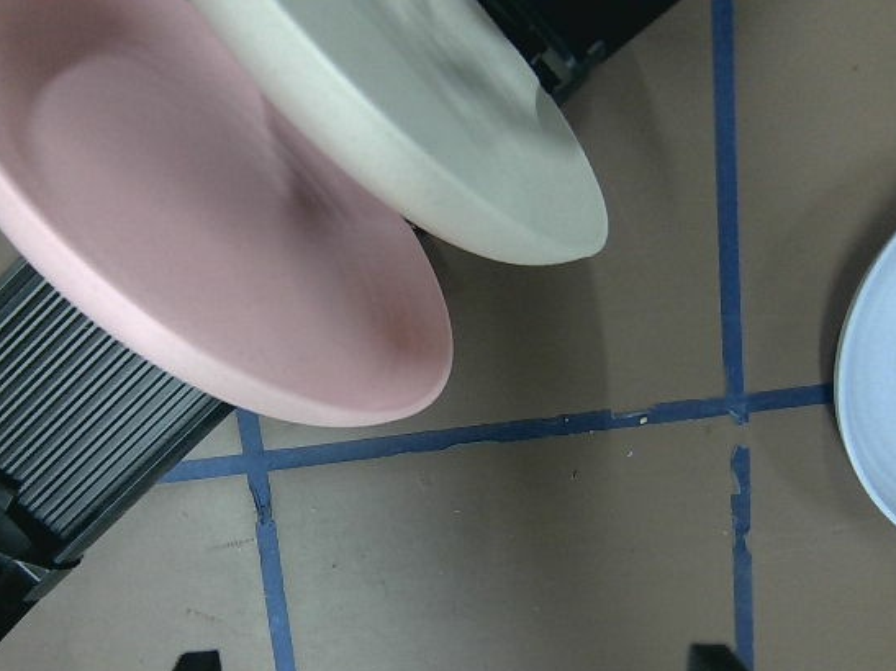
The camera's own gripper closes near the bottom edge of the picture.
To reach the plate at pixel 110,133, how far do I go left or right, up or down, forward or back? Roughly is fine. 10 cm left, 13 cm up, 9 cm forward
